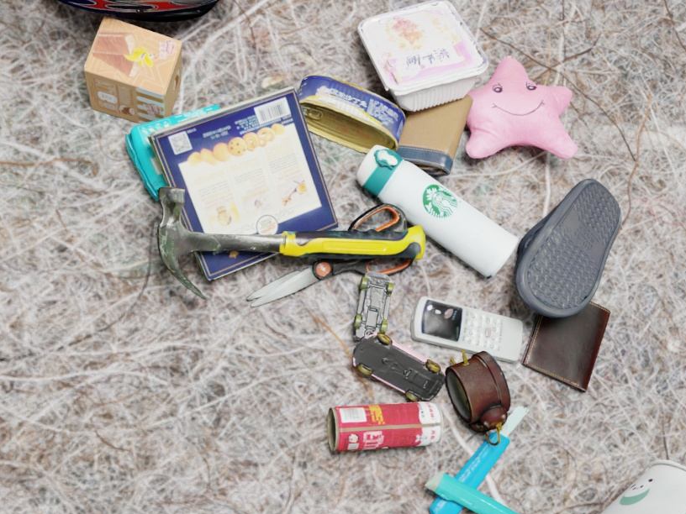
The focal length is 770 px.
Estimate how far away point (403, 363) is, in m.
0.934
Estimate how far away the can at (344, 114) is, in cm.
100.8
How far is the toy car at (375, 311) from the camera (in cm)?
97.0
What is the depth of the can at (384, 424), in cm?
92.8
